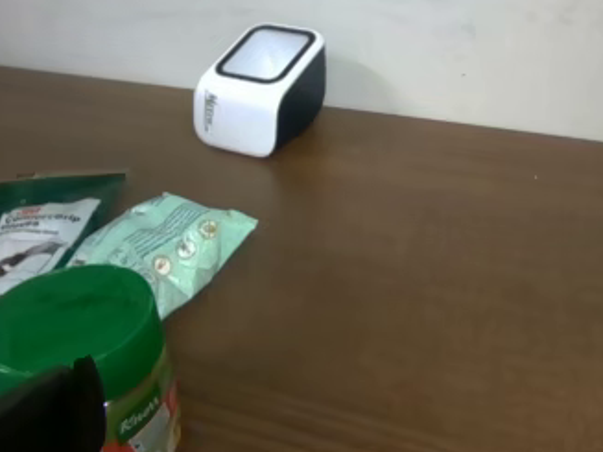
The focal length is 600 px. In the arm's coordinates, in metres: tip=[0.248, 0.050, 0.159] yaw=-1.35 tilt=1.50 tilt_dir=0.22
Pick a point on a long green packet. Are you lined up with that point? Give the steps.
Long green packet: at (172, 240)
Where the gripper would land if lowered vertically: below the picture
Gap right in the picture ≈ -0.123 m
Gap up in the picture ≈ 0.225 m
Picture right, in the arm's axes = (cos(yaw), sin(yaw)) = (cos(-1.35), sin(-1.35)) = (0.219, -0.976)
Picture up, in the arm's axes = (-sin(yaw), cos(yaw)) = (0.976, 0.219)
Move = gap right × picture right + gap up × picture up = -0.123 × (0.219, -0.976) + 0.225 × (0.976, 0.219) = (0.193, 0.169) m
New position = tip + move = (0.248, 0.050) + (0.193, 0.169) = (0.441, 0.219) m
Distance to move = √(0.193² + 0.169²) = 0.257 m
Lined up (within 0.02 m)? 0.257 ≥ 0.02, so no
